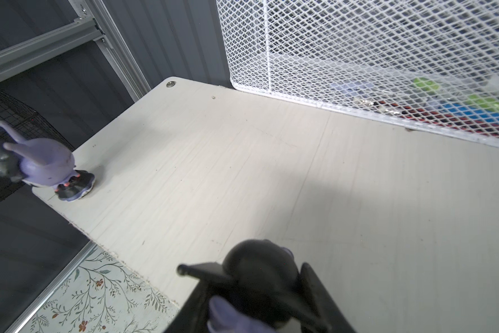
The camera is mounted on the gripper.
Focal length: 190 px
> Determine whether the black-eared figurine @ x=257, y=264 is within 0.01 meters of the end-effector fingertips. Return a boolean.
false
